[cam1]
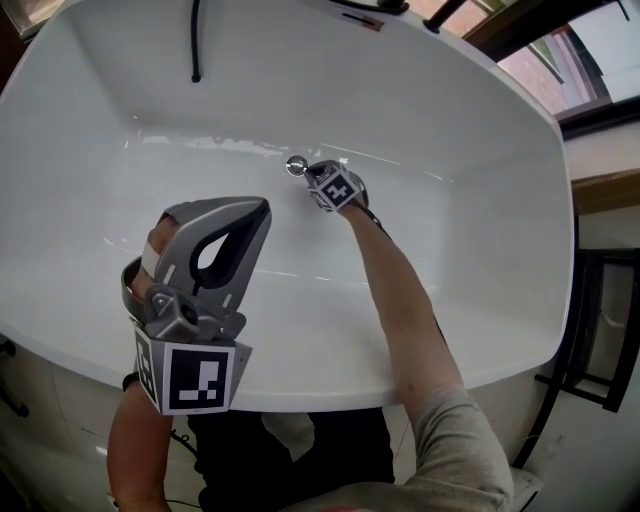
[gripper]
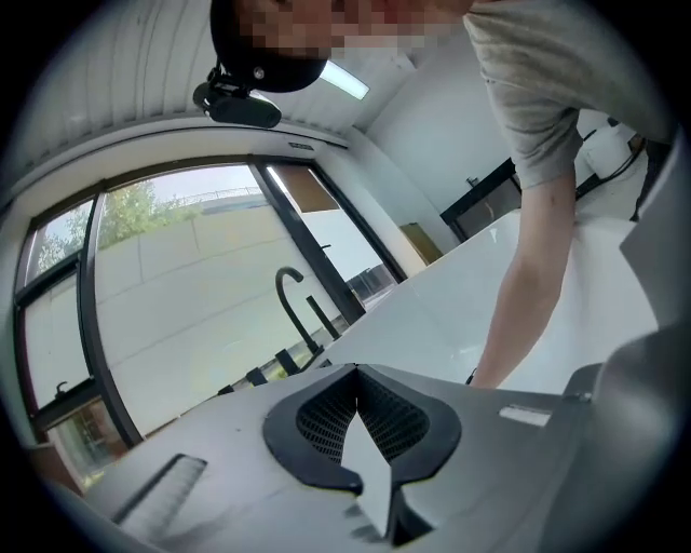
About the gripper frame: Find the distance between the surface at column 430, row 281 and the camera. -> approximately 0.54 metres
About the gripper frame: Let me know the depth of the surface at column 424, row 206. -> approximately 1.89 metres
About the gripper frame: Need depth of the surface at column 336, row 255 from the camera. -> approximately 1.53 metres
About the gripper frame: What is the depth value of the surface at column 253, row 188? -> approximately 1.30 metres
